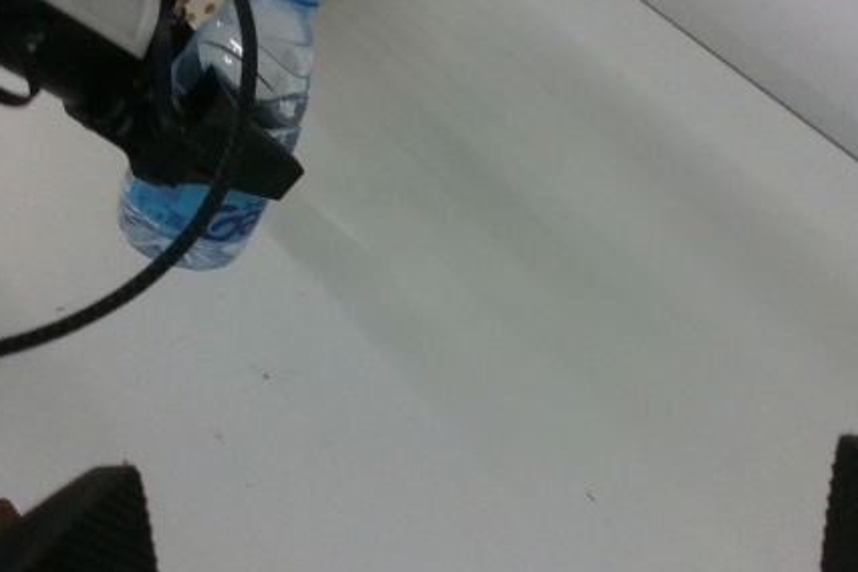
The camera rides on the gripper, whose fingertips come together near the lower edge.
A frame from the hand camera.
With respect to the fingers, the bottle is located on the left.
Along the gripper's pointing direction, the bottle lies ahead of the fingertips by 31 cm.
